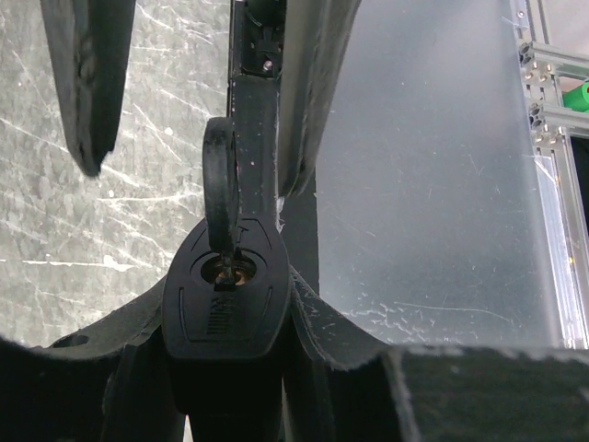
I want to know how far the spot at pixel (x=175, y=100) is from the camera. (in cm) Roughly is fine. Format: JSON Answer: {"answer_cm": 50}
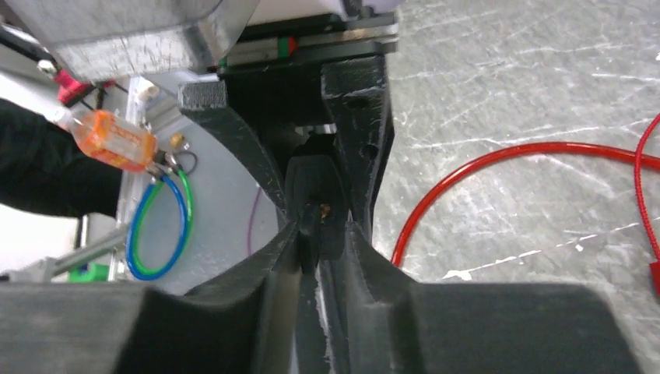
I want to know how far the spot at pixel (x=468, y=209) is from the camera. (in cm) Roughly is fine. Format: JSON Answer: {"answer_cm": 44}
